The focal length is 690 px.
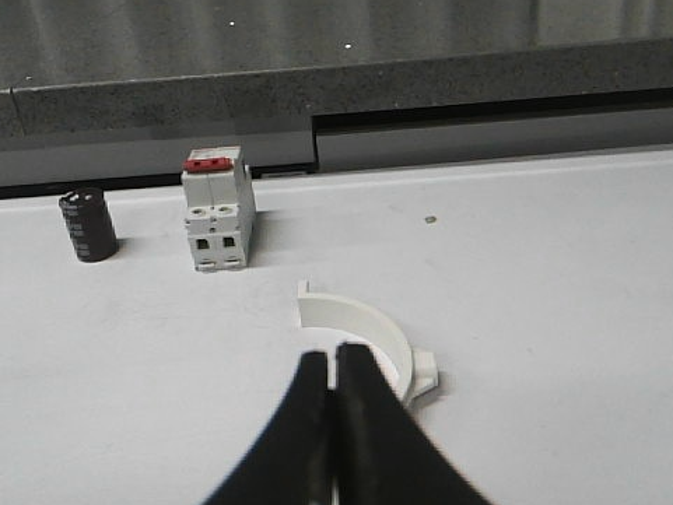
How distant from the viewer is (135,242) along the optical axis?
0.513 meters

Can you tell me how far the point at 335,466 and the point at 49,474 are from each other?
0.289 meters

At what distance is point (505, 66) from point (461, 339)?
0.777 feet

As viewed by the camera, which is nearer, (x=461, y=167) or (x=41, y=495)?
(x=41, y=495)

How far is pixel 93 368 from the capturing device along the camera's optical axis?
0.398 meters

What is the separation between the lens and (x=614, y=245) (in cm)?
45.6

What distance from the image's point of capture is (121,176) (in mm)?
588

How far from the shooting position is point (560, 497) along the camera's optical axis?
30.1cm

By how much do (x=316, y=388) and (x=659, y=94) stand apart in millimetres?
558

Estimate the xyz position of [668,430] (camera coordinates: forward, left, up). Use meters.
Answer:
(0.326, -0.152, -0.081)

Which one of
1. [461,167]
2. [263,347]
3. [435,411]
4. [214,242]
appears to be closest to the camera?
[435,411]

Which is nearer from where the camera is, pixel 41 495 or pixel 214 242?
pixel 41 495

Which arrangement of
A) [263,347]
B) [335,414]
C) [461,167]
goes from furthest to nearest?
[461,167] → [263,347] → [335,414]

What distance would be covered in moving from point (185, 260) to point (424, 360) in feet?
0.675

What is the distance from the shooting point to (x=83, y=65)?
57.5cm

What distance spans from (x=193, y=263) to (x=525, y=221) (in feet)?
0.767

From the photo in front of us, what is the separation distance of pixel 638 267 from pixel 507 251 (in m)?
0.080

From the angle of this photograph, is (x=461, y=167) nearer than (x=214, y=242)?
No

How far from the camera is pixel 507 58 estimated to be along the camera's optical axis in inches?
20.33

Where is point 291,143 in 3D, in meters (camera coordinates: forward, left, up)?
(0.577, 0.038, 0.092)

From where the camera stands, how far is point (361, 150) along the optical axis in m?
0.581

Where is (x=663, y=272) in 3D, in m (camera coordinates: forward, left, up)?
(0.428, -0.200, -0.012)

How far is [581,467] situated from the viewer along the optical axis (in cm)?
31.2
